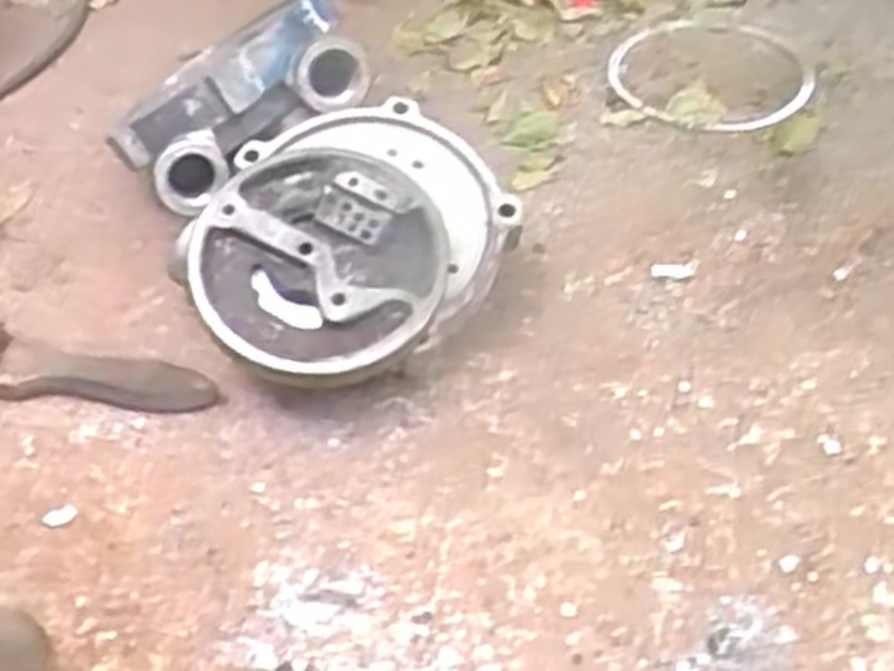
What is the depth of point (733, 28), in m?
0.811
